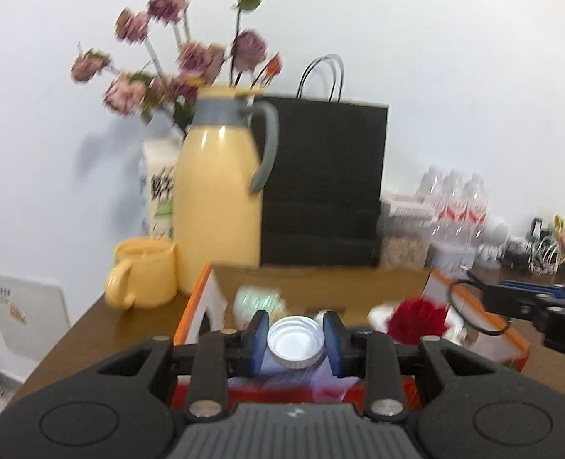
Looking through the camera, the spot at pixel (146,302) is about 410 millimetres away.
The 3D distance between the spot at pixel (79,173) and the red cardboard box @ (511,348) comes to 905 millimetres.
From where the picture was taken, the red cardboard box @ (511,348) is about 237 millimetres away.
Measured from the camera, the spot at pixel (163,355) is 83 millimetres away.
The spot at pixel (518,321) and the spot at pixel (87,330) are 663 millimetres apart.
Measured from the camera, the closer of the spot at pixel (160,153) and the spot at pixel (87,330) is the spot at pixel (87,330).
